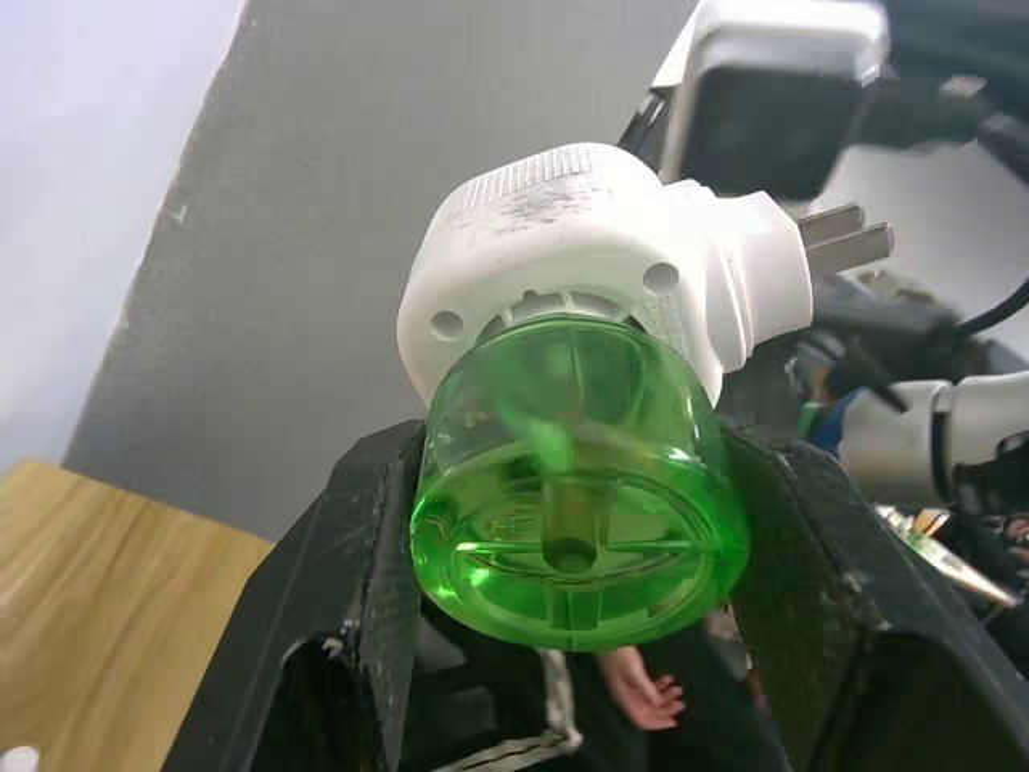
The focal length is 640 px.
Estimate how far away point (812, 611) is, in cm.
6.5
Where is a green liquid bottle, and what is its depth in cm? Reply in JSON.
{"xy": [581, 523], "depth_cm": 7.8}
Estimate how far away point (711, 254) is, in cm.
10.8
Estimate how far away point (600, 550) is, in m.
0.081
